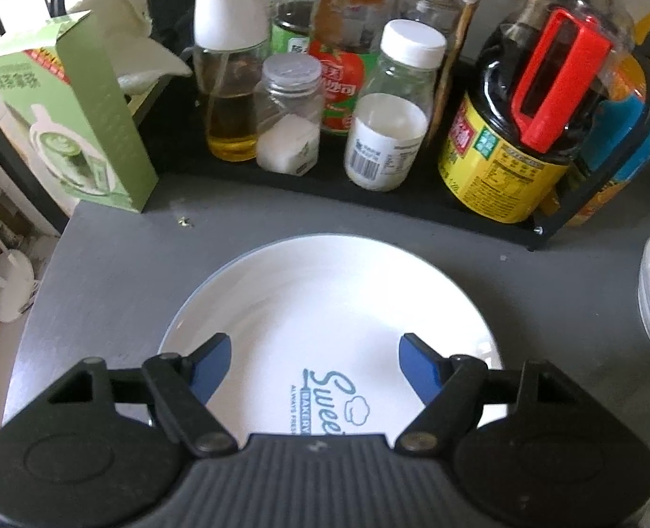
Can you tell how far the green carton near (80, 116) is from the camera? Estimated at 6.3 inches.
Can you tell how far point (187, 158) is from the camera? Estimated at 10.4 inches.
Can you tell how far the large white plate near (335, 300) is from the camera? Estimated at 9.1 inches.
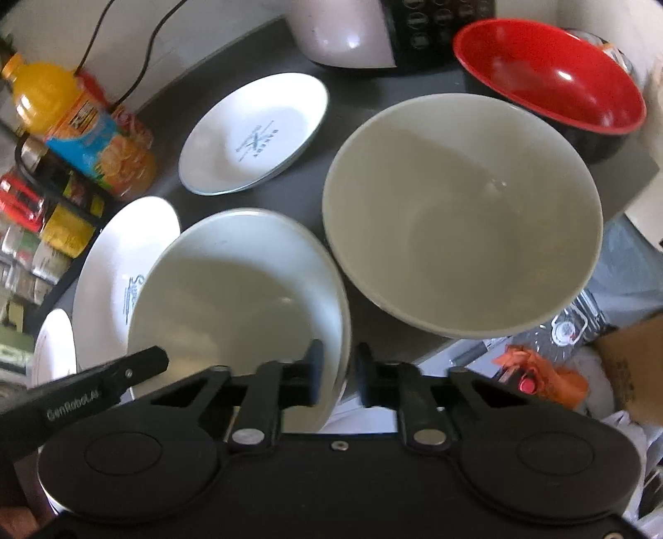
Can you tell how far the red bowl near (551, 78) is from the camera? Estimated at 8.0 inches.
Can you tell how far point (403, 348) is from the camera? Estimated at 7.8 inches.
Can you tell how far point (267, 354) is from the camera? Estimated at 7.4 inches.
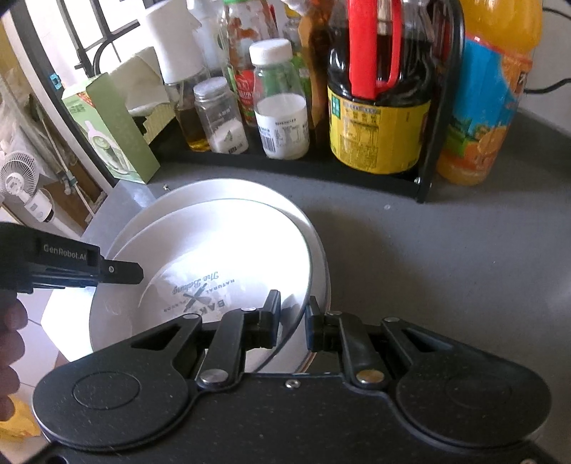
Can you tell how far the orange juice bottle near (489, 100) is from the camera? Estimated at 6.5 inches.
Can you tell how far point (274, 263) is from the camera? Estimated at 7.1 inches.
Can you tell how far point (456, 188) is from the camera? Estimated at 10.3 inches.
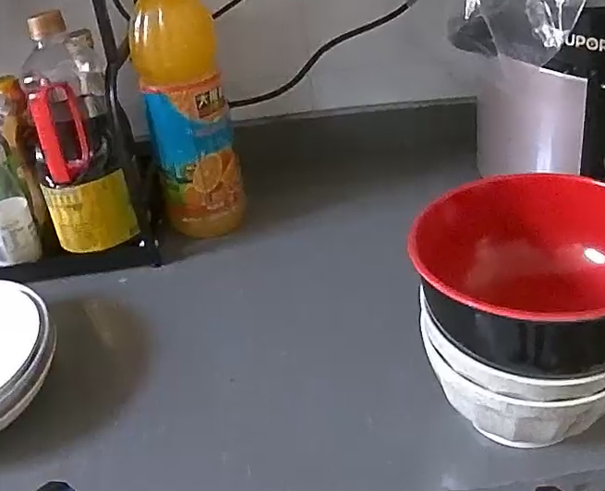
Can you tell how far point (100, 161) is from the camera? Estimated at 25.1 inches.
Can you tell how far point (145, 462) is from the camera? Estimated at 18.7 inches.
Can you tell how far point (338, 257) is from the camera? Estimated at 26.0 inches.
